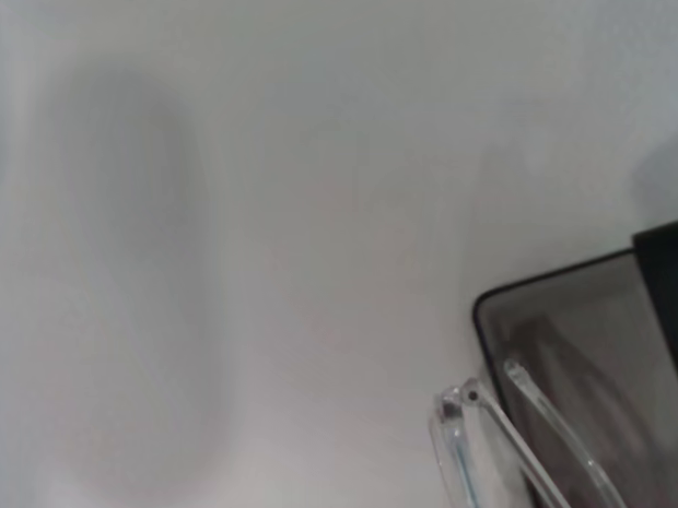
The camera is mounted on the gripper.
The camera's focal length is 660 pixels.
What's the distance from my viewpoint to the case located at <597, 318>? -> About 0.239 m.
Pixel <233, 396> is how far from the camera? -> Maybe 0.257 m.
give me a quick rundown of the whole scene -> Mostly an empty pale surface with soft shadows on it, including a long one on the left. At the lower right there's a grey, black-rimmed case-like object cut off by the frame, with what look like clear plastic glasses arms in front of it.
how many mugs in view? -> none
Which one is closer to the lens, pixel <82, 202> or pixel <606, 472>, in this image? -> It looks like pixel <606, 472> is nearer.
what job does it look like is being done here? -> Probably putting clear-framed glasses into, or taking them out of, a dark case, though the photo alone doesn't confirm which.
